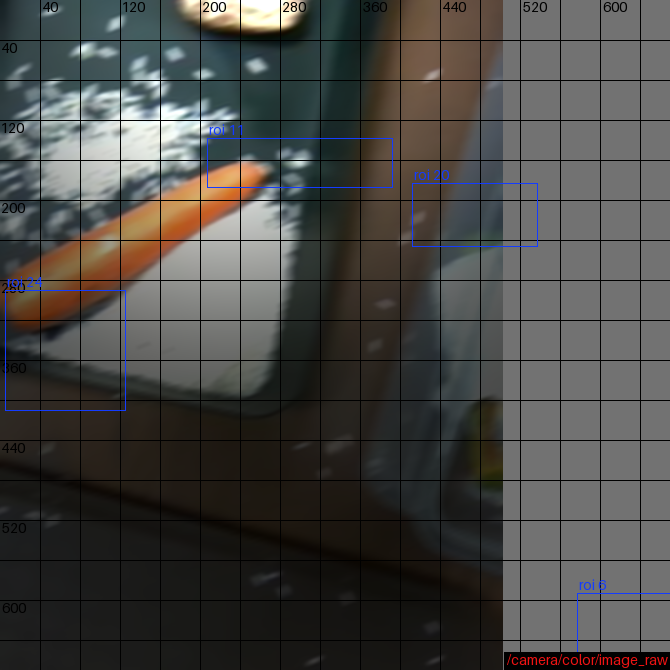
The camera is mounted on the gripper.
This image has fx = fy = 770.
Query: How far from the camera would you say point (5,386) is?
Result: 37 cm
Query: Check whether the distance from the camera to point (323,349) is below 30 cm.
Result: No
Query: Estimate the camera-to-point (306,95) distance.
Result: 41 cm
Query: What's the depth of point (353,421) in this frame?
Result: 41 cm
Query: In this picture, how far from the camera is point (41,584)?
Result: 36 cm
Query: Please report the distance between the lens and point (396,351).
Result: 41 cm
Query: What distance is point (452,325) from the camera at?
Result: 35 cm
